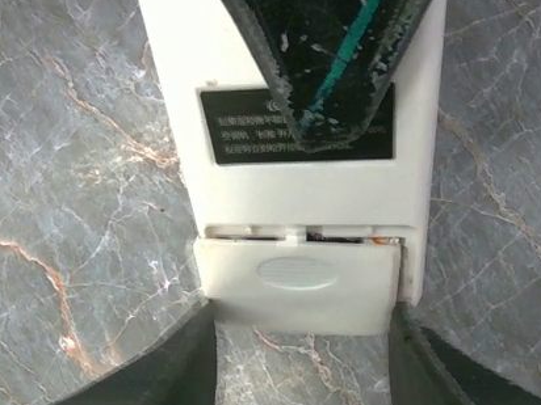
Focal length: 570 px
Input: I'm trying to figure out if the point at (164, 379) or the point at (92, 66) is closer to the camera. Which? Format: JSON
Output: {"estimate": "point at (164, 379)"}
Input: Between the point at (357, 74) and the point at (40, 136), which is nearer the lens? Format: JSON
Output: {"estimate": "point at (357, 74)"}
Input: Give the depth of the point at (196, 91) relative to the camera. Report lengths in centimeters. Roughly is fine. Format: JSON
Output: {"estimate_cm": 11}
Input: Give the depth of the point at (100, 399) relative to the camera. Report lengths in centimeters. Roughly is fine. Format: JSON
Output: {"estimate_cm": 8}
